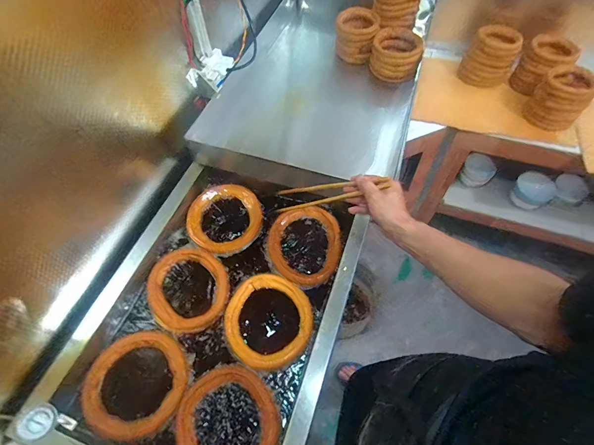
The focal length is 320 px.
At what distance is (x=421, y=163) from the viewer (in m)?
1.396

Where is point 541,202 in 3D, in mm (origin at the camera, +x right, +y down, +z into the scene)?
(1127, -93, 1494)

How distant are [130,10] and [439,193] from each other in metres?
1.356

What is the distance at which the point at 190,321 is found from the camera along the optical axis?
827 mm

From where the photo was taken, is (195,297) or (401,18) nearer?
(195,297)

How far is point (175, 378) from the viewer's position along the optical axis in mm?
760

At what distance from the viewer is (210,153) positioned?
96.2cm

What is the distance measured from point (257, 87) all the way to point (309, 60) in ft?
1.017

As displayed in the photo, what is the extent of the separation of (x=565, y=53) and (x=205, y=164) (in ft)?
4.398

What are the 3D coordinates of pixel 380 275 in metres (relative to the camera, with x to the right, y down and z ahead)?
(0.402, 0.254, 1.561)

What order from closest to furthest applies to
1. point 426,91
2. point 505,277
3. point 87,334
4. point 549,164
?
point 505,277 < point 87,334 < point 549,164 < point 426,91

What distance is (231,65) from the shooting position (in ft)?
3.403

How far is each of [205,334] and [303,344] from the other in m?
0.250

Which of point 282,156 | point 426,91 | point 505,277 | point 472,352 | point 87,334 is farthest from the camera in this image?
point 282,156

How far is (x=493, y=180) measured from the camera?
1511 mm

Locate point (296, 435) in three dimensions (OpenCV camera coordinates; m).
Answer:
(-0.001, 0.434, 0.657)

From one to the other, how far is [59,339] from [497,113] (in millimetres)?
1571

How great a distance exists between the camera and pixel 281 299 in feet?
2.827

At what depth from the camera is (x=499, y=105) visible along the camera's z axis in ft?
4.112

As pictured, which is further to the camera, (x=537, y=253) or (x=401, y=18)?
(x=537, y=253)

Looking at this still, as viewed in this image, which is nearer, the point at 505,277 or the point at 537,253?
the point at 505,277

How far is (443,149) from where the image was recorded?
1.292 meters

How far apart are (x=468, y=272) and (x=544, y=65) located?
47.00 inches
